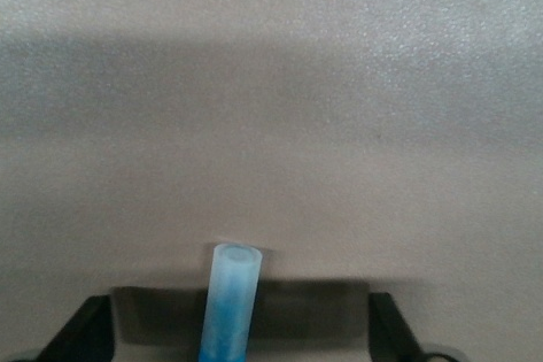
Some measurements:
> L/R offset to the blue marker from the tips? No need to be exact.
3 mm left.
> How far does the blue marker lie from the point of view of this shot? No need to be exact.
139 mm.
